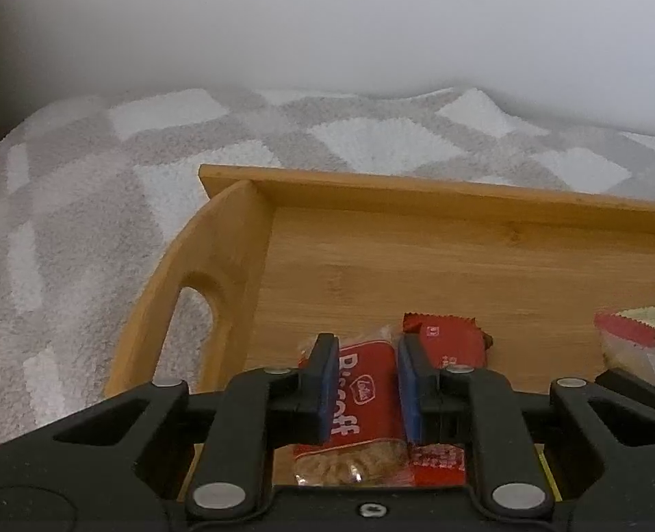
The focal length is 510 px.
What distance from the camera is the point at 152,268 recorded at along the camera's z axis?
0.831 ft

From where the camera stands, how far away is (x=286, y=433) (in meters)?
0.101

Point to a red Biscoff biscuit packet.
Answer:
(358, 423)

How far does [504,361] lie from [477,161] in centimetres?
19.7

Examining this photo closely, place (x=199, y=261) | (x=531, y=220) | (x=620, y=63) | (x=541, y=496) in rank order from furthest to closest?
(x=620, y=63) → (x=531, y=220) → (x=199, y=261) → (x=541, y=496)

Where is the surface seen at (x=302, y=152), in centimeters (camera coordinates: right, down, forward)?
(-1.8, -7.9, 35.5)

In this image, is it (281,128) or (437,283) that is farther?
(281,128)

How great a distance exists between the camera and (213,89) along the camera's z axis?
0.454m

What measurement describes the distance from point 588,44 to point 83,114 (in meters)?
0.479

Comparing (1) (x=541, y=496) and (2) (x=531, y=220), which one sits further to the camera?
(2) (x=531, y=220)

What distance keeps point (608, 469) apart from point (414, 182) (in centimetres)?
22.4

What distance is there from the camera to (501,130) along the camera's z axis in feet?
1.324

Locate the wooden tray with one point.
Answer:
(348, 204)

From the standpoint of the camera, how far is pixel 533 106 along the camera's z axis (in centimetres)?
46.6

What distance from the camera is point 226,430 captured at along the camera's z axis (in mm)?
82

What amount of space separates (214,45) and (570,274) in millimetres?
374

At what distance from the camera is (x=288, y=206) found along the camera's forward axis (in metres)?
0.277

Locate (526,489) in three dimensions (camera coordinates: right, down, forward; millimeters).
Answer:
(27, 31, 62)

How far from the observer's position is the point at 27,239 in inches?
10.95

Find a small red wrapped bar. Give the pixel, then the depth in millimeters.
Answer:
[447,341], 198 millimeters
